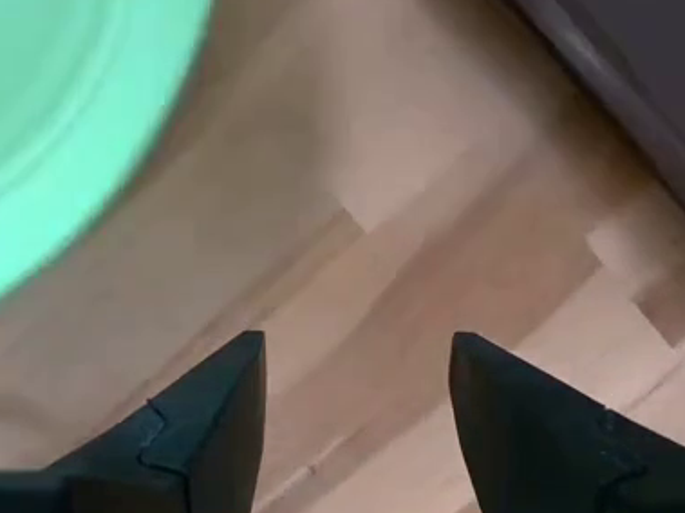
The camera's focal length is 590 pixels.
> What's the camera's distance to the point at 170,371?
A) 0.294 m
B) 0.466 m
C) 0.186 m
C
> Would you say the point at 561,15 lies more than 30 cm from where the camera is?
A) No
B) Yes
A
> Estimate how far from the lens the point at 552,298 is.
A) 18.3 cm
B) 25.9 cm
A
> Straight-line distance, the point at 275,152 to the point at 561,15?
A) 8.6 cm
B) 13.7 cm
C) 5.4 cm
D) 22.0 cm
A
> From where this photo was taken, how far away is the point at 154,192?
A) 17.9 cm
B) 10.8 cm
A
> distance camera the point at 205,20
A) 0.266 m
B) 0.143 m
B
